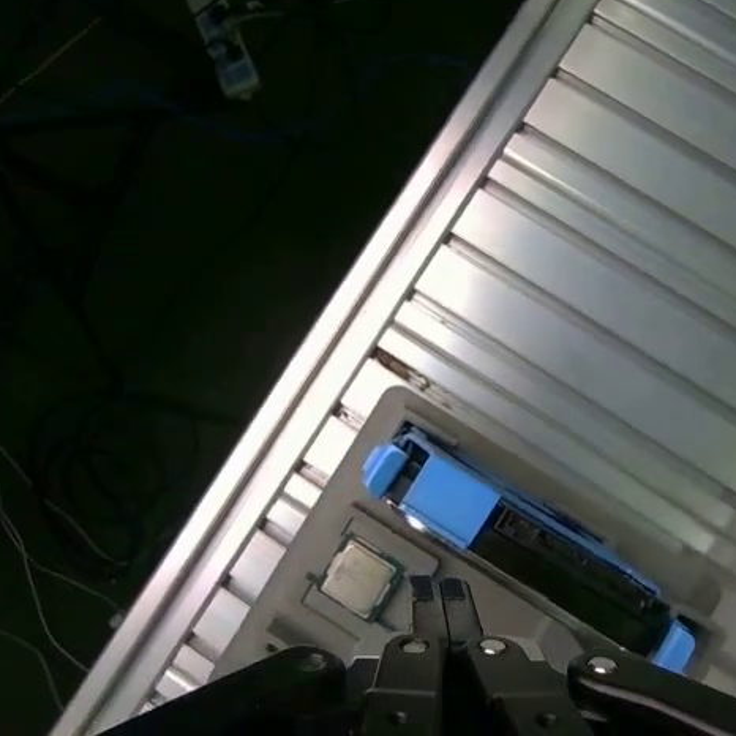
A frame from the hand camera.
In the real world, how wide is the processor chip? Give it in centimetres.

3.5 cm.

